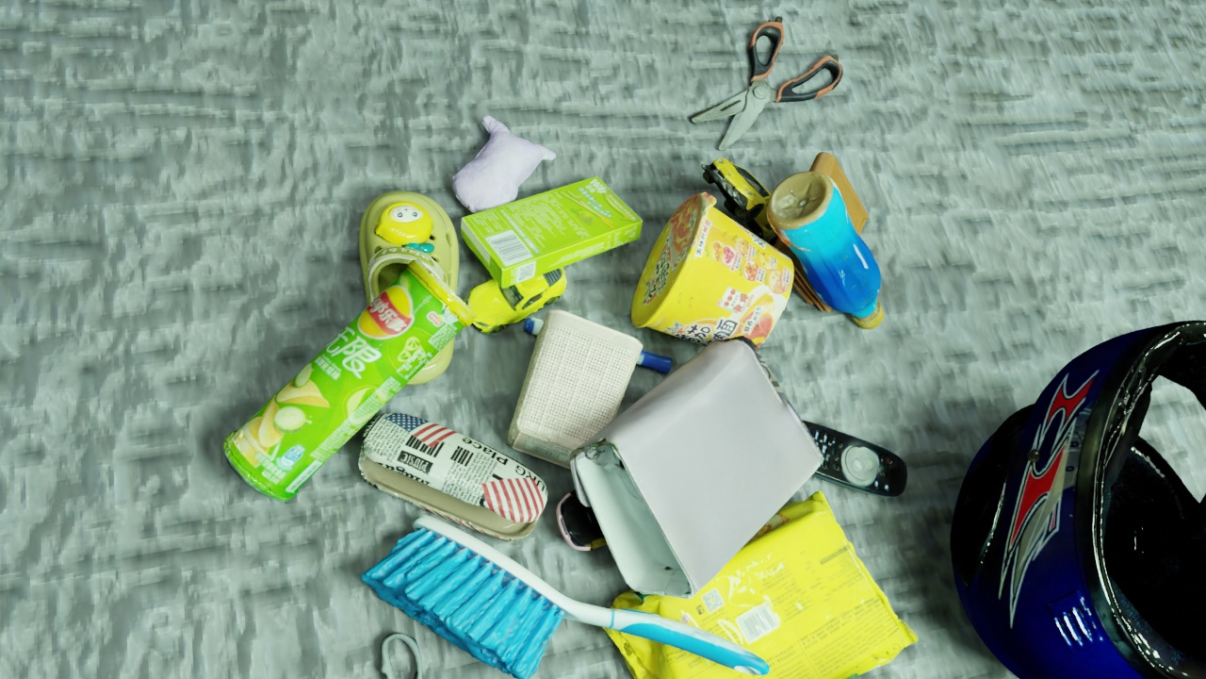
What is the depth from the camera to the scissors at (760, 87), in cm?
99.9
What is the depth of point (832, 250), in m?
0.793
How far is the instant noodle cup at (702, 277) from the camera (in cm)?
81.7
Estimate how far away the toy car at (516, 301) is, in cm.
82.0
